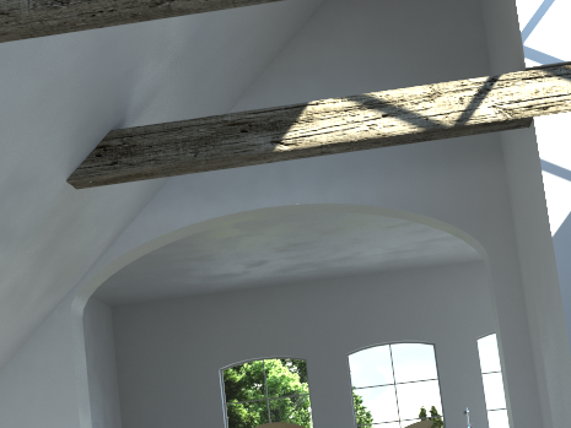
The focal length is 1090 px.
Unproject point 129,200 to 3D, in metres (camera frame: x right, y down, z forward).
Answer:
(-0.93, -0.08, 6.48)

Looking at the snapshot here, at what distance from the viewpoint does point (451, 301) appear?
11617 millimetres

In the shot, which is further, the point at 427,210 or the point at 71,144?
the point at 427,210

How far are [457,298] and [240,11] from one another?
638 centimetres

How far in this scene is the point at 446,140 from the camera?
6687mm

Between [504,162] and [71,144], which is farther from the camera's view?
[504,162]

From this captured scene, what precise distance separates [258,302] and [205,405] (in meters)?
1.25

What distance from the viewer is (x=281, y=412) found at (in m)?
11.6

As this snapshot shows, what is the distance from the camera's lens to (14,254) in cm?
564

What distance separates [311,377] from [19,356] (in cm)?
536

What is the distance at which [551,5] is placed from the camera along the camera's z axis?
5475 millimetres

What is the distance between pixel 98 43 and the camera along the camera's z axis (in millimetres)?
4859

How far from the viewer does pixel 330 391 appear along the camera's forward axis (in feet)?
37.9

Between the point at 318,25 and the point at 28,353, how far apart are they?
8.95 feet

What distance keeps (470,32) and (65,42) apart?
304 centimetres

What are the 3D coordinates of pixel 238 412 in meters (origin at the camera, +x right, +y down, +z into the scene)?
(-0.51, 2.16, 11.69)

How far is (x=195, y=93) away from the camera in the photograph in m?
6.20

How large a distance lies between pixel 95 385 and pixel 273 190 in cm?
487

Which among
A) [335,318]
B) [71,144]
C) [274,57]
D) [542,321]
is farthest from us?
[335,318]

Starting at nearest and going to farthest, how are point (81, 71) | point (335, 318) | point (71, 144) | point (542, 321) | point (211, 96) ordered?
1. point (81, 71)
2. point (71, 144)
3. point (542, 321)
4. point (211, 96)
5. point (335, 318)

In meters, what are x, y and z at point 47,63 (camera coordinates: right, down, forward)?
(-0.99, -0.63, 4.60)

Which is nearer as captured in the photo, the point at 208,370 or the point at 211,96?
the point at 211,96

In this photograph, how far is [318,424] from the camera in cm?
1147
